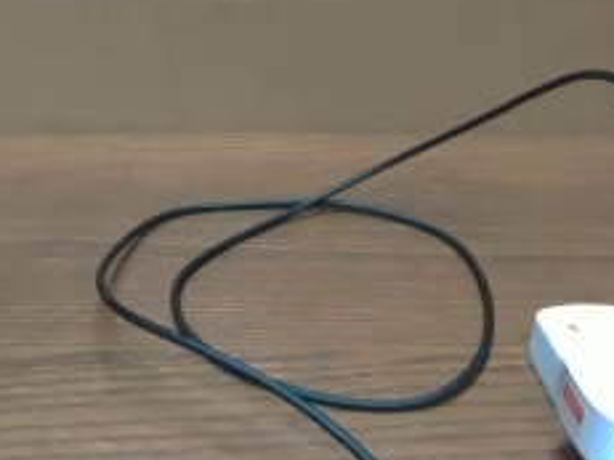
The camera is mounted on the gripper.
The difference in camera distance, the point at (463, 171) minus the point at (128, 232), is 94 millimeters.
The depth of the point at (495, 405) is 394 millimeters.
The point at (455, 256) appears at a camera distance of 498 millimeters.
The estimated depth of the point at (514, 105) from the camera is 641 millimeters.
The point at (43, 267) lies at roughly 466 millimeters from the camera.
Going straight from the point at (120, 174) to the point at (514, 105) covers 287 millimeters.
